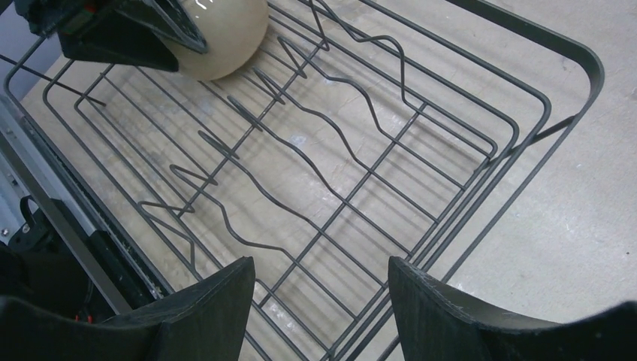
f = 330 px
Of the surface at <214, 42> and the surface at <107, 42>, which sits deeper in the scene?
(A) the surface at <214, 42> (B) the surface at <107, 42>
Answer: (A) the surface at <214, 42>
Determine the distance from the surface at <83, 104> to the surface at <107, 42>.
(A) 42.7 centimeters (B) 20.0 centimeters
Answer: (B) 20.0 centimeters
Is the surface at <216, 25> further back in the scene than the surface at <563, 317>?
(A) No (B) Yes
Answer: (B) Yes
